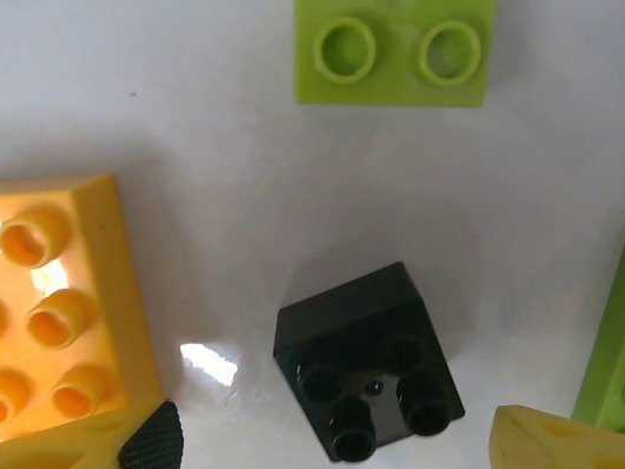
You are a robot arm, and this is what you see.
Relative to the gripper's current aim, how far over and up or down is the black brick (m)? right: 0.007, up: 0.013
